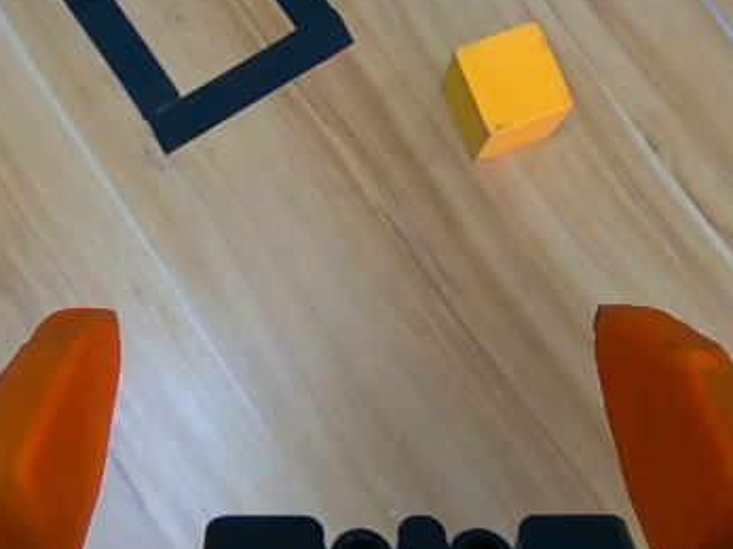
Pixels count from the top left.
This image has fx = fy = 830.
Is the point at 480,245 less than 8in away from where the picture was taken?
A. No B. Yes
A
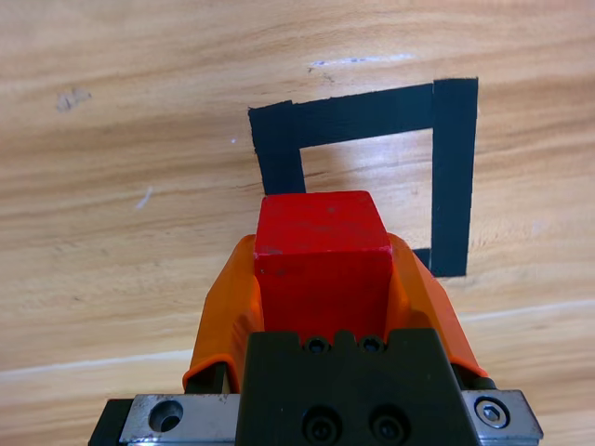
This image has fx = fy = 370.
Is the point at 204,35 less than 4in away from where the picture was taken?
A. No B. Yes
A
